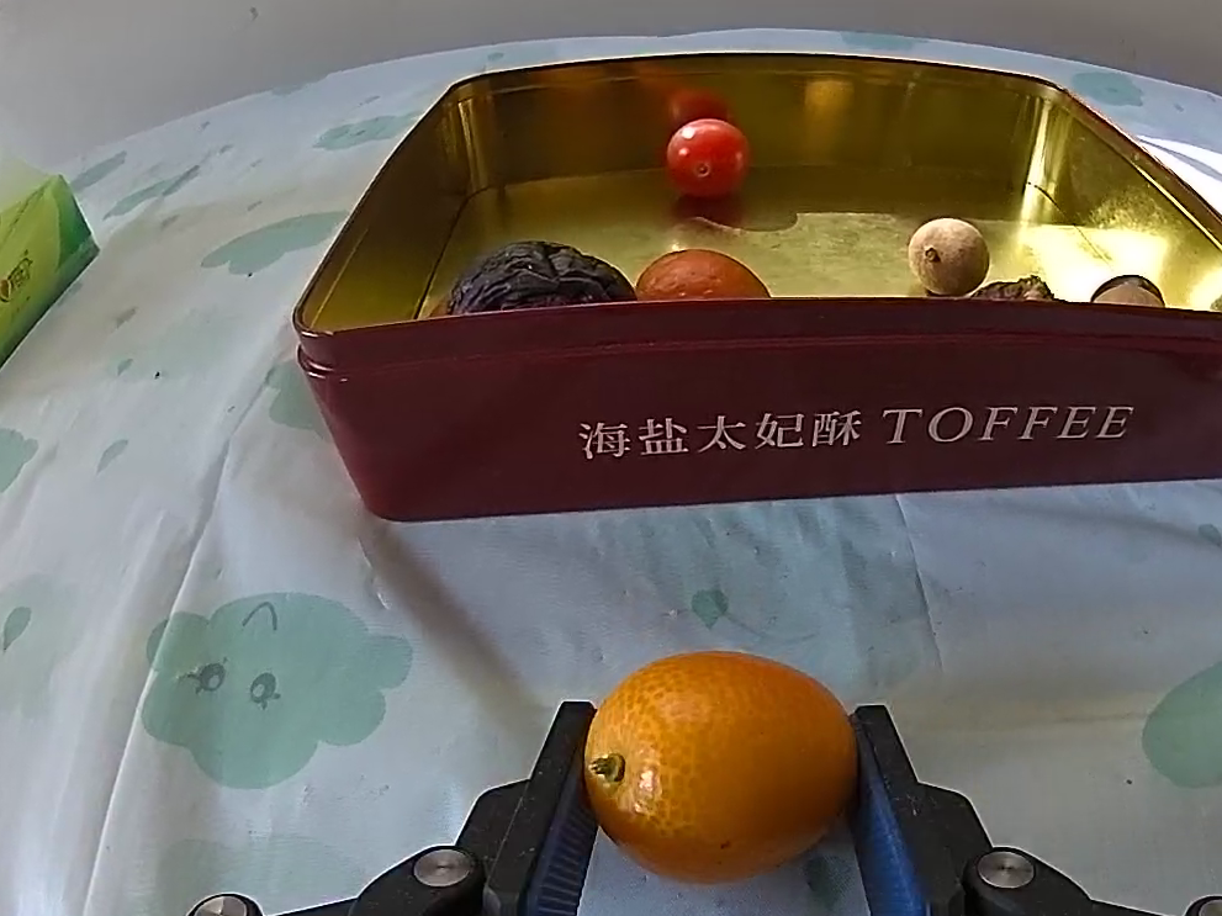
Which way would a fan aimed from the orange at pixel (719, 762) at the dark wrinkled fruit at pixel (528, 273) push the air, right or left as seen by the camera?
A) right
B) left
=> B
If the orange at pixel (719, 762) got shoved away from the dark wrinkled fruit at pixel (528, 273), would it move to the right from the camera's view?
A) yes
B) no
=> A
If someone denied that the red tomato at pixel (705, 155) is nearer the camera than the dark wrinkled fruit at pixel (528, 273), would they be right or wrong?
A) right
B) wrong
=> A
To make 'the orange at pixel (719, 762) is ___ the camera than the red tomato at pixel (705, 155)' false, which would you put in the blank, farther from or closer to?
A) closer to
B) farther from
=> B
